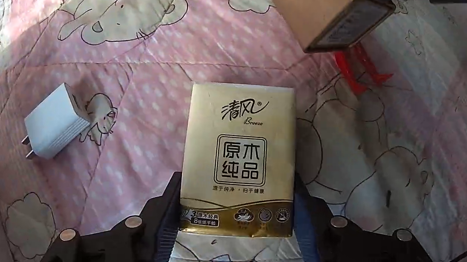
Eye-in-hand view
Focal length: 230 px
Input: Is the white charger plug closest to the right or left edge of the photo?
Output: left
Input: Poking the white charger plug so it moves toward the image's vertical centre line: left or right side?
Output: left
